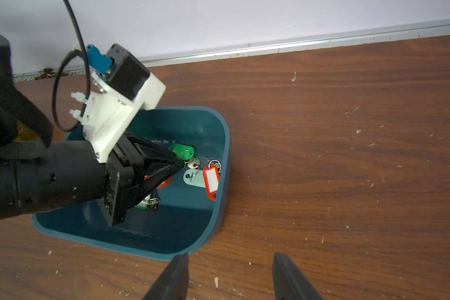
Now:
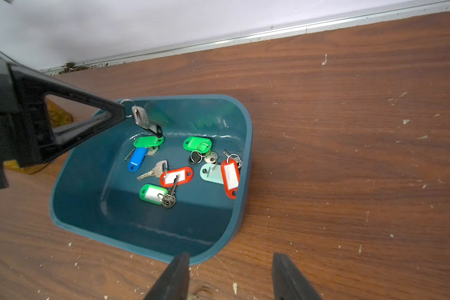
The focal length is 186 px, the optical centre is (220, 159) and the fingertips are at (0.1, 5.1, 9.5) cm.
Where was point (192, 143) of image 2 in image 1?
[176, 150]
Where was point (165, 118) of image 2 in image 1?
[150, 126]
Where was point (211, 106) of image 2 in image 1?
[193, 117]
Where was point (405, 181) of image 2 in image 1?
[357, 181]
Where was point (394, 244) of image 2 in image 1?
[349, 234]
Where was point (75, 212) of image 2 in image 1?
[59, 219]
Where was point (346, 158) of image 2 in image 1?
[311, 162]
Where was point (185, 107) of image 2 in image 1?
[169, 117]
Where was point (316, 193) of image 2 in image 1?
[287, 193]
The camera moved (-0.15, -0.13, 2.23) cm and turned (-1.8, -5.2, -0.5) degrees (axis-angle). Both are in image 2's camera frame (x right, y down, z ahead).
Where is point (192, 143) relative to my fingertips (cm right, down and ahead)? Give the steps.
Same point in image 1: (176, 150)
Lens distortion: small
Corrected for the turn = (176, 150) rotated by (1.8, 5.2, 0.5) degrees = (194, 144)
Disparity in x = 194 - 192 = 2 px, too small to triangulate
Estimated depth ≈ 26.9 cm
Right of the camera = (x - centre x) * depth / focal length = (192 - 220) * 26.9 / 186 = -4.0 cm
Down from the camera = (y - centre y) * depth / focal length = (143 - 159) * 26.9 / 186 = -2.3 cm
Offset = (right, down, depth) - fingertips = (-4.0, -2.3, 26.9) - (0.1, 5.1, 9.5) = (-4.1, -7.4, 17.4) cm
Would the fingertips close on that exact spot? no
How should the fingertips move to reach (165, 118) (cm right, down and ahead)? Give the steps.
Same point in image 1: (150, 126)
Lens distortion: small
Corrected for the turn = (150, 126) rotated by (1.8, 5.2, 0.5) degrees = (169, 120)
Disparity in x = 169 - 165 = 4 px, too small to triangulate
Estimated depth ≈ 26.7 cm
Right of the camera ≈ -7.9 cm
Down from the camera ≈ -5.6 cm
Offset = (right, down, depth) - fingertips = (-7.9, -5.6, 26.7) - (0.1, 5.1, 9.5) = (-8.0, -10.7, 17.2) cm
Would the fingertips close on that exact spot? no
